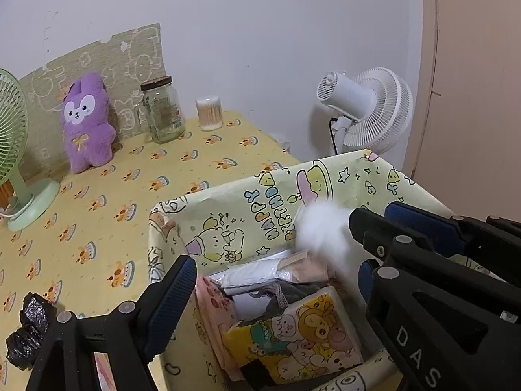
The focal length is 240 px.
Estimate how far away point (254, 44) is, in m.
0.569
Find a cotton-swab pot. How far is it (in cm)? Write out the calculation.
Pixel: (208, 113)
Edges: (197, 116), (222, 112)
Size in pixels = √((222 − 197)² + (116 − 112)²) = 25 px
Actual size ≈ 5.7 cm
Depth = focal length × actual size ÷ size in pixels = 240 × 5.7 ÷ 25 = 54.7 cm
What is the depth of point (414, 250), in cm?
7.5
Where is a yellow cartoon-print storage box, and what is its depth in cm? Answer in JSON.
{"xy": [233, 209], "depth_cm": 17.8}
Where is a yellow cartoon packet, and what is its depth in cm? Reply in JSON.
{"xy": [296, 339], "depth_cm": 11.6}
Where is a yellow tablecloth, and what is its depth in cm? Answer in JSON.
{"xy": [123, 193], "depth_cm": 34.3}
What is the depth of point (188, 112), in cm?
59.2
